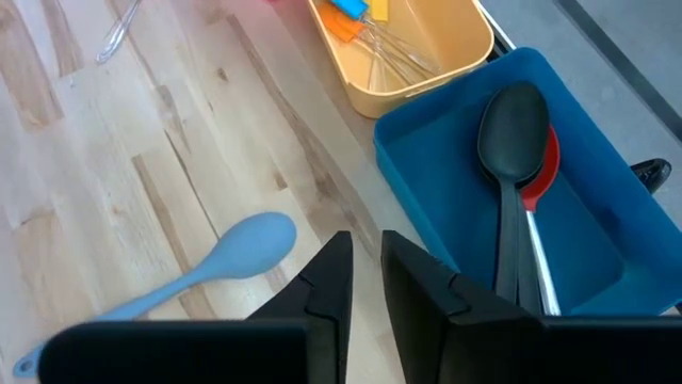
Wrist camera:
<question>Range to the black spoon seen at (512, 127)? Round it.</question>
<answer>0.34 m.</answer>
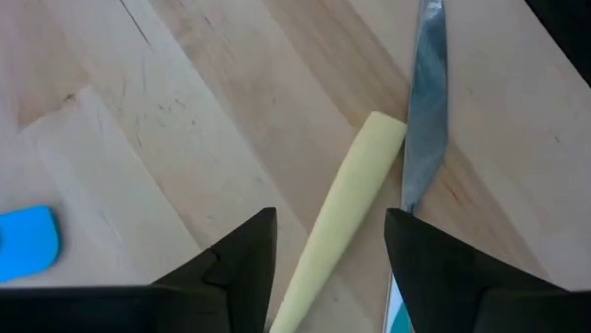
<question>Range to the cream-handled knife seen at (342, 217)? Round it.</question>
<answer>0.14 m.</answer>
